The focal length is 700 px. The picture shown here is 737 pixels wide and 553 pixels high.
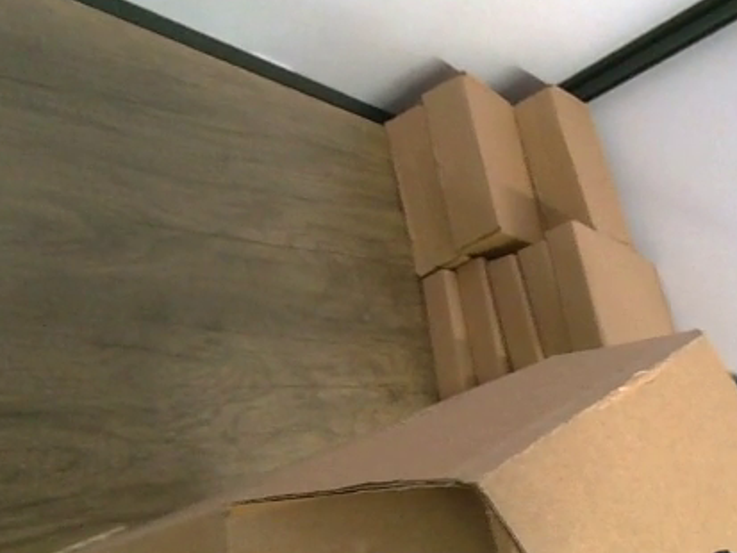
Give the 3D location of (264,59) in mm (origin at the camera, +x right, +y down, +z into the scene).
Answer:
(-97, -205, 696)

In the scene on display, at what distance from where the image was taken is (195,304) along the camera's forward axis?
50.4cm

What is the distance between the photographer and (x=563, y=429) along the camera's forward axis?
149 mm

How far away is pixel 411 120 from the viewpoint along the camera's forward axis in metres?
0.765

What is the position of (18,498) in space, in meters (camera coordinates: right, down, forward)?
(-0.183, 0.117, 0.369)

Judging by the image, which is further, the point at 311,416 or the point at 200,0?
the point at 200,0

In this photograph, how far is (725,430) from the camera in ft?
0.703

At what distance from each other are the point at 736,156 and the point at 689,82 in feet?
0.342

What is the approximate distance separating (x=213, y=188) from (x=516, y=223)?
30.0 cm

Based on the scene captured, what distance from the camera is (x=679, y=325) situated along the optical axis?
764mm

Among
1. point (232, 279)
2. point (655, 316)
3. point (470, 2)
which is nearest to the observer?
point (232, 279)

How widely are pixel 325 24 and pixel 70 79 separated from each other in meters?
0.253

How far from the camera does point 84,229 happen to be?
0.463 metres

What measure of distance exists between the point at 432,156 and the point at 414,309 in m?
0.164

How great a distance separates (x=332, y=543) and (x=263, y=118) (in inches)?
21.04

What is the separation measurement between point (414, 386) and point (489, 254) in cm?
15.6

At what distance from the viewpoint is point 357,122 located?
749mm

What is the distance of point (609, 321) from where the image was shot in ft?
2.046

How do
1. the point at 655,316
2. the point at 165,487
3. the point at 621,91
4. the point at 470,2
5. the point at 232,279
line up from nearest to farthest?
1. the point at 165,487
2. the point at 232,279
3. the point at 470,2
4. the point at 655,316
5. the point at 621,91

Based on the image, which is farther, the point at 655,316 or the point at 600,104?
the point at 600,104

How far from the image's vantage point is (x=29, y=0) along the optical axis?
1.653 feet

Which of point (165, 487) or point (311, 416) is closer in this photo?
point (165, 487)

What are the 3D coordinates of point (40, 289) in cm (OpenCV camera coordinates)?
(-19.3, 0.9, 42.6)
